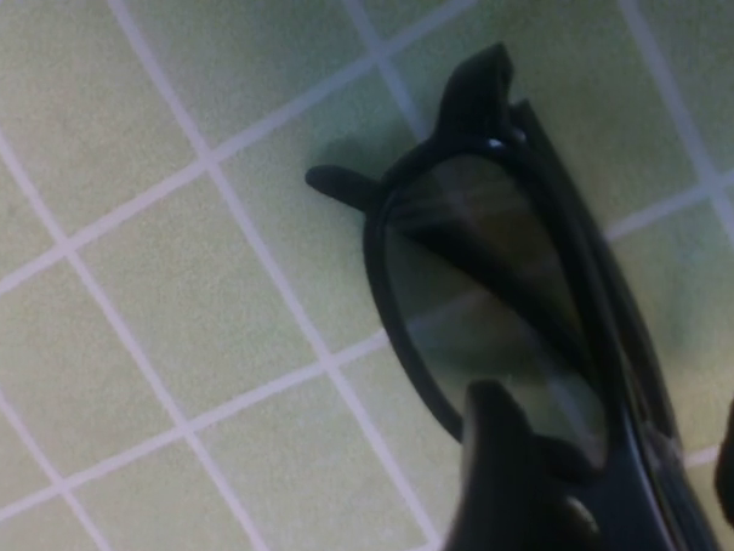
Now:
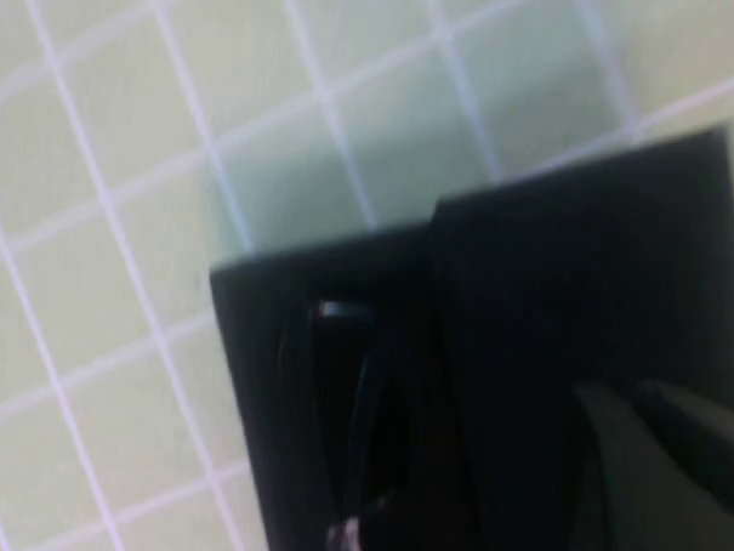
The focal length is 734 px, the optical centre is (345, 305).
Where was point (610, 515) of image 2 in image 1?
on the gripper
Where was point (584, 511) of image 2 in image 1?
on the gripper
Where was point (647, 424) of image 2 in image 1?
on the gripper
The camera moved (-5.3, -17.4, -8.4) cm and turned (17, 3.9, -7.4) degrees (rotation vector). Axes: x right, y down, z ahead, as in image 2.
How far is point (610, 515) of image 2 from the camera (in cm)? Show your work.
Match in image 1: it moves with the camera, so can't triangulate
Depth by eye ≈ 7.7 cm
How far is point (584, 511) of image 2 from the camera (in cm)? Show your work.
Match in image 1: it moves with the camera, so can't triangulate
Depth by eye ≈ 10.6 cm
